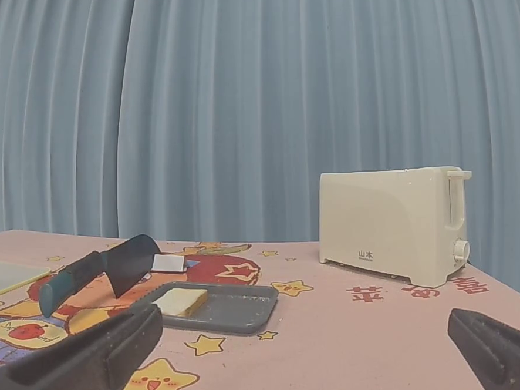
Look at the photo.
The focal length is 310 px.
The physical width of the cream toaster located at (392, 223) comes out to 0.148 m.
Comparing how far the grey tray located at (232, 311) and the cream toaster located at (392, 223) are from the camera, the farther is the cream toaster.
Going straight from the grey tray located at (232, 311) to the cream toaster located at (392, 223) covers 0.239 m.
